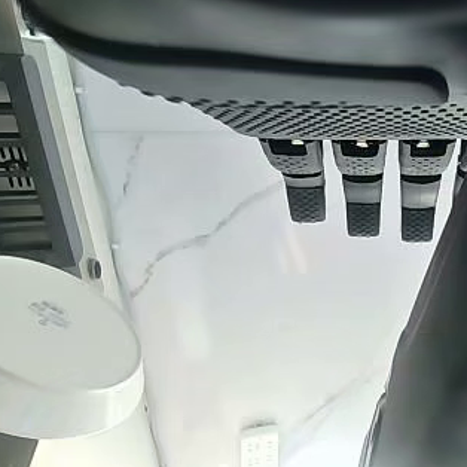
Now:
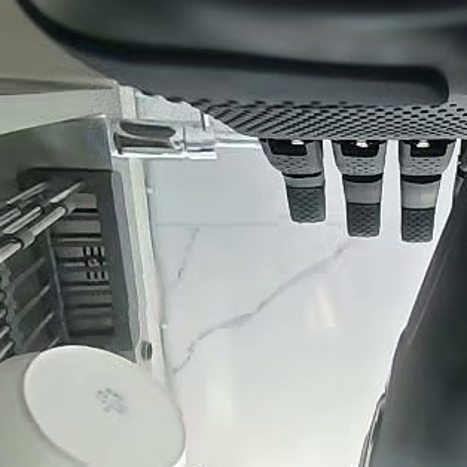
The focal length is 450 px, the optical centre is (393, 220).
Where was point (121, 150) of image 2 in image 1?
[33, 32]
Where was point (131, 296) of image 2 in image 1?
[65, 207]
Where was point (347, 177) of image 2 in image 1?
on the gripper
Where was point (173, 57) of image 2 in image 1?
on the gripper
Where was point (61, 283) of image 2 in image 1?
out of view
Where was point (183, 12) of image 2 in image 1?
on the gripper
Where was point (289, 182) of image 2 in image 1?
on the gripper
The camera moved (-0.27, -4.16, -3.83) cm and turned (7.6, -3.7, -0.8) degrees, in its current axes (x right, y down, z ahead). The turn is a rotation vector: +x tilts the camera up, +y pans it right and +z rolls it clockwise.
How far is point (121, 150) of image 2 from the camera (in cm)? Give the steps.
Match in image 1: (33, 32)
Lens distortion: small
Without the rotation = (33, 32) rotated by (-7.6, 3.7, 0.8) degrees = (95, 101)
Disparity in y = 101 - 150 = -49 px
Pixels from centre = 101 - 220 = -119 px
Depth = (focal length * move down - pixels from centre * move ahead) / disparity = (450 * (-4.16) - (-119) * (-3.83)) / (-49) = (-1872 - 455.77) / (-49) = -2327.77 / (-49) = 47.5 cm
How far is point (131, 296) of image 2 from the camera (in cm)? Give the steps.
Match in image 1: (65, 207)
Lens distortion: small
Without the rotation = (65, 207) rotated by (-7.6, 3.7, 0.8) degrees = (106, 262)
Disparity in y = 262 - 296 = -34 px
Pixels from centre = 262 - 220 = 42 px
Depth = (focal length * move down - pixels from centre * move ahead) / disparity = (450 * (-4.16) - 42 * (-3.83)) / (-34) = (-1872 - (-160.86)) / (-34) = -1711.14 / (-34) = 50.3 cm
